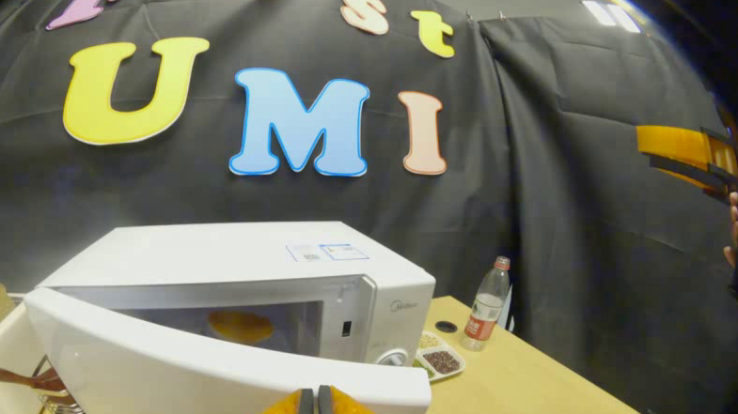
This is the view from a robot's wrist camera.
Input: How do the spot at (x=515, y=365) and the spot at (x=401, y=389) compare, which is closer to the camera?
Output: The spot at (x=401, y=389)
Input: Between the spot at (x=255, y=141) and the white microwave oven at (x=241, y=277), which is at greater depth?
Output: The spot at (x=255, y=141)
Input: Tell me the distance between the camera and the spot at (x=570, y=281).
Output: Around 824 mm
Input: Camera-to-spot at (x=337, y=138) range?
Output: Around 801 mm
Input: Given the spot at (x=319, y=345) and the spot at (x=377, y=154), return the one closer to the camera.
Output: The spot at (x=319, y=345)
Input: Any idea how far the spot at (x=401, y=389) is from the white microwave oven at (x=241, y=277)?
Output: Around 199 mm
